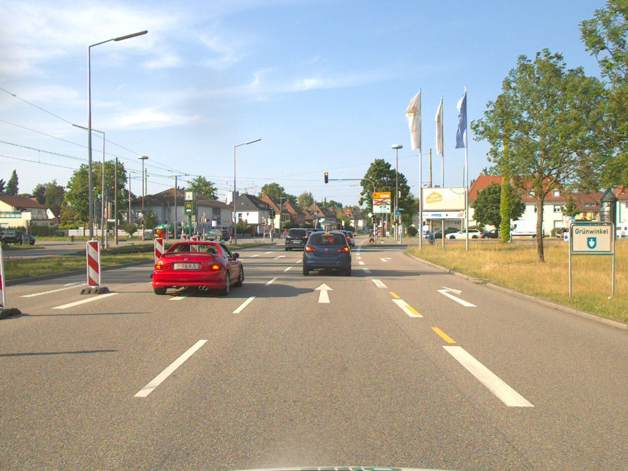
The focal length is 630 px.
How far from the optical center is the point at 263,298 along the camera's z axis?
1414 centimetres

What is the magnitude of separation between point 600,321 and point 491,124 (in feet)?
67.8

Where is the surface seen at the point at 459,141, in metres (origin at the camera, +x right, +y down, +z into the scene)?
(10.33, -6.34, 44.82)

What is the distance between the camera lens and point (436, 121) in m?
47.7

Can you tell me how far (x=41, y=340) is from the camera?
8387 mm

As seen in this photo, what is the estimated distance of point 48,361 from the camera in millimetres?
7197

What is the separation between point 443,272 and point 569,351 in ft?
52.5

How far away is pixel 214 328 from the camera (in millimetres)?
9757

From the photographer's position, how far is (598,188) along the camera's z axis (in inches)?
1188

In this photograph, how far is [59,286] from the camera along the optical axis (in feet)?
53.7

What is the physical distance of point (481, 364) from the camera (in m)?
7.38

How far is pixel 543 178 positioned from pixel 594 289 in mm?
13042

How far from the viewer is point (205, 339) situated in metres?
8.68

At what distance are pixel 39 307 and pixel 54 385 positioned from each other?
658 cm

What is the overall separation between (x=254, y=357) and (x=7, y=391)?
278cm

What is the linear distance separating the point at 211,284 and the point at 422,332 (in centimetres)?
573

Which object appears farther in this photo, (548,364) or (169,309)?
(169,309)

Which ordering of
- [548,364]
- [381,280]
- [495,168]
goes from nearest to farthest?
[548,364] < [381,280] < [495,168]

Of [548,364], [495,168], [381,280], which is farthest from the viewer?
[495,168]

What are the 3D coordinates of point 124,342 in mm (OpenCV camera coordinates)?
(-2527, 1361, 8481)

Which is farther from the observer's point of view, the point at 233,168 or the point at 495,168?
the point at 233,168

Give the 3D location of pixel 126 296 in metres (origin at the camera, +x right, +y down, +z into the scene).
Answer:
(-4.19, 1.30, 14.20)
